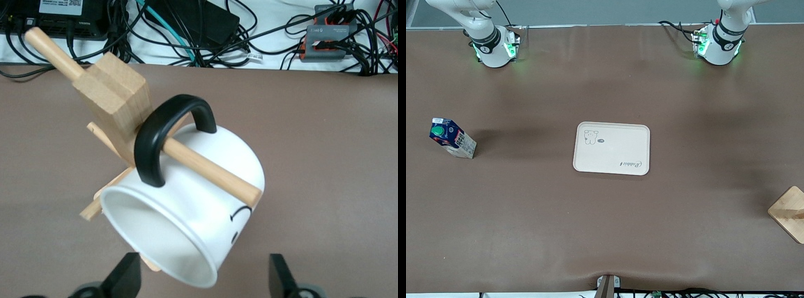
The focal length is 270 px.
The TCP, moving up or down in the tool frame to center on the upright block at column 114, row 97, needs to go 9.9 cm up.
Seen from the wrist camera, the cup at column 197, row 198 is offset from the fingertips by 0.4 cm to the left.
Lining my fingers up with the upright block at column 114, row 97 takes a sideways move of 3.9 cm to the left.
